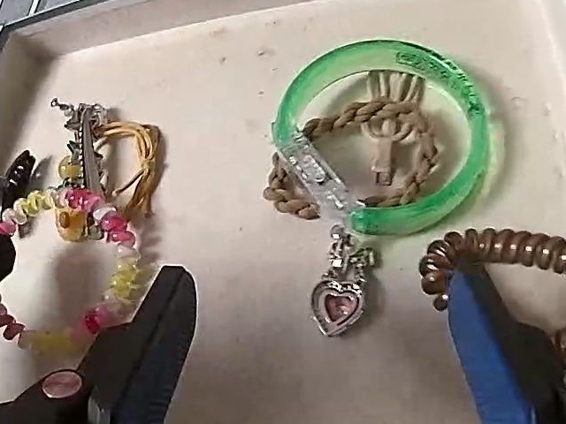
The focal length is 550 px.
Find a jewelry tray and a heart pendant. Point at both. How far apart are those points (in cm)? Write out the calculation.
Jewelry tray: pixel (278, 409), depth ~ 16.0 cm
Heart pendant: pixel (336, 301), depth ~ 17.1 cm
Gap in the image plane ~ 3.9 cm
Depth gap = 17.1 - 16.0 = 1.1 cm
Straight-line distance = sqrt(gap in the image plane**2 + depth gap**2) = sqrt(3.9**2 + 1.1**2) = 4.1 cm
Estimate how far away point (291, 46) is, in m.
0.241
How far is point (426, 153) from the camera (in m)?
0.183
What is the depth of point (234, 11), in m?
0.262
